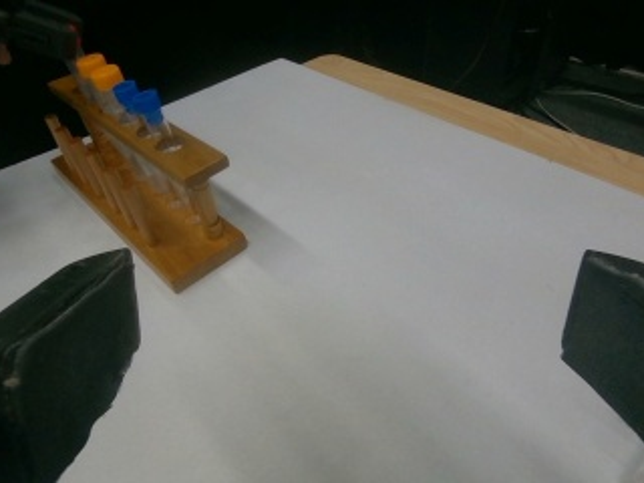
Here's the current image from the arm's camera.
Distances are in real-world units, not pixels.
The estimated distance from the spot at pixel (341, 141) to the spot at pixel (614, 151) is 27.8 centimetres.
When the spot at pixel (147, 387) and the spot at pixel (614, 151) are compared by camera distance, the farther is the spot at pixel (614, 151).
The spot at pixel (333, 264) is at a depth of 33.1 centimetres.
In this image, the depth of the spot at pixel (75, 145) is roughly 35.3 centimetres.
The distance from the spot at pixel (178, 294) to the spot at pixel (312, 308) is 10.0 centimetres.
The distance from the camera to the spot at pixel (341, 141) is 45.7 centimetres.
